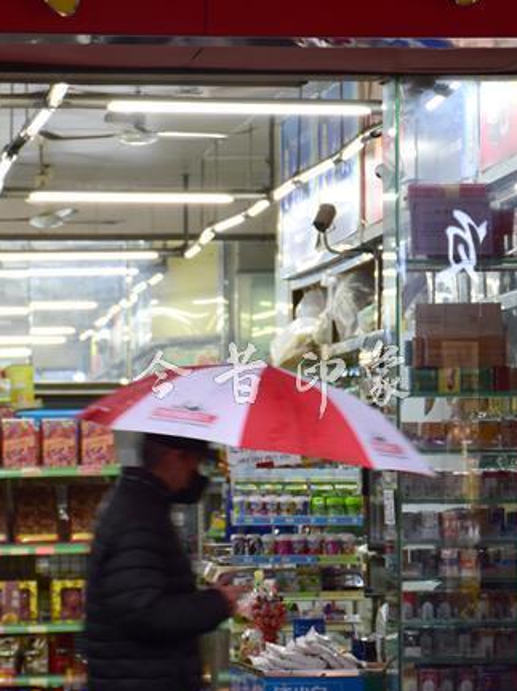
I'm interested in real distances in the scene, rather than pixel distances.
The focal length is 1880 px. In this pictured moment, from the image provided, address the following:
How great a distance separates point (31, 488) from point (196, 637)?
18.2 feet

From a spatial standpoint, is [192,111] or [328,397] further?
[192,111]

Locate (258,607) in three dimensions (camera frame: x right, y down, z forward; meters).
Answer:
(0.00, 1.28, 9.17)

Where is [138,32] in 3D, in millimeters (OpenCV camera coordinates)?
(-455, -1187, 7168)

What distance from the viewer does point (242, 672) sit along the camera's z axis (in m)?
9.35

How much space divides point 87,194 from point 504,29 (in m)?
8.08

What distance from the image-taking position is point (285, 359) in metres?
10.5

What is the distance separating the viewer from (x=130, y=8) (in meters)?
7.14

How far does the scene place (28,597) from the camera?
433 inches

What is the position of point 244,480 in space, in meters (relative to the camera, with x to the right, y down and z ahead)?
(-0.08, 0.74, 10.34)

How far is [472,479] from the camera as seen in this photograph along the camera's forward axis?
25.7ft

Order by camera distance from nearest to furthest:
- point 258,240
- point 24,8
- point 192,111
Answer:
point 24,8, point 192,111, point 258,240

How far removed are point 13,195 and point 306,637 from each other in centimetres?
967

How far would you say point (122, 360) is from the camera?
21.4 metres

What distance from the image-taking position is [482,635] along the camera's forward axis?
7.83m

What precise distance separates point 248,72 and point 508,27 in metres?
1.15

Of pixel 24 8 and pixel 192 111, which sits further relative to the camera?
pixel 192 111

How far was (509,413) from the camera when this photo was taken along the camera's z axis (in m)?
7.82

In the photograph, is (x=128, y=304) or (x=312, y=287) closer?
(x=312, y=287)

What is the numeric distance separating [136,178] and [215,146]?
1.85m

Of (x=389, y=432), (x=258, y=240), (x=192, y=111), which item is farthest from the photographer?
(x=258, y=240)

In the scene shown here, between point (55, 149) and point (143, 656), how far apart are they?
13.5 metres

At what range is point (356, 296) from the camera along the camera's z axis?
10081 millimetres
